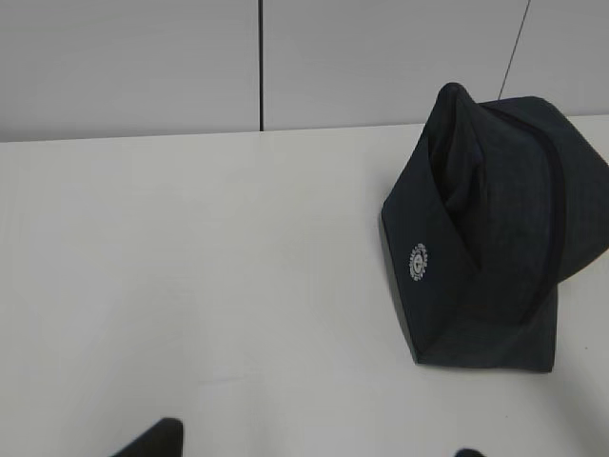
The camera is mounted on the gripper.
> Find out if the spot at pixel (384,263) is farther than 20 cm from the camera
yes
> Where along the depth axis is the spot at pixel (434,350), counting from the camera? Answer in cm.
about 34.0 cm
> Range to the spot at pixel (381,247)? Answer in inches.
about 17.2 in
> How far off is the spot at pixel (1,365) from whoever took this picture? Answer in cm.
about 34.7 cm
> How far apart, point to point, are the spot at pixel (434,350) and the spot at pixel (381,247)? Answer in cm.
about 12.1 cm
